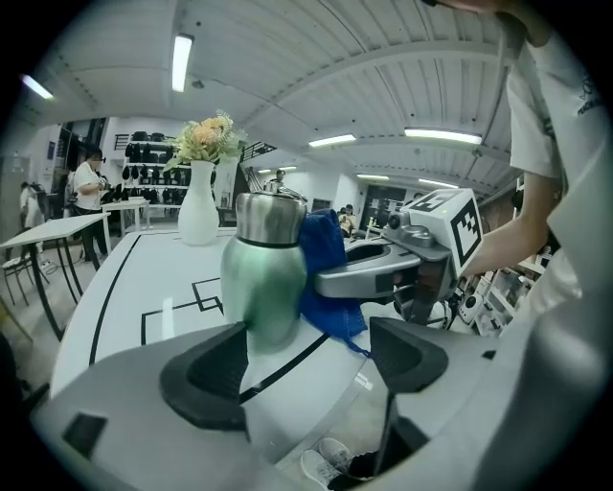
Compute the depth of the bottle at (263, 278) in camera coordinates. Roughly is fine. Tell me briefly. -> 0.08 metres from the camera.
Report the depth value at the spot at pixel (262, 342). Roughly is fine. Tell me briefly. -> Depth: 0.11 metres.
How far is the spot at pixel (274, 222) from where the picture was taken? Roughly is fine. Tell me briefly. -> Somewhere near 0.08 metres.
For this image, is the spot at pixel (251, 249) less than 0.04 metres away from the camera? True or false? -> False.
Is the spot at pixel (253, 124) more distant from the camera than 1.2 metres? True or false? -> True.
